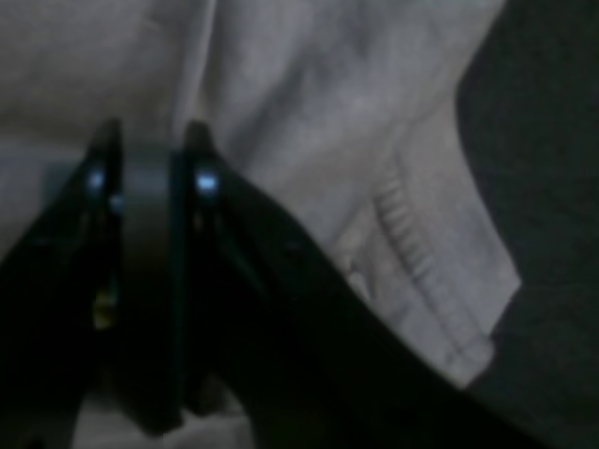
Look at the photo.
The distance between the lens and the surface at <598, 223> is 0.20 metres.
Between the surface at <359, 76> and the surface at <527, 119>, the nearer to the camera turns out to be the surface at <359, 76>.
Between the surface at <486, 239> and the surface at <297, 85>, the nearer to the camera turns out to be the surface at <297, 85>.
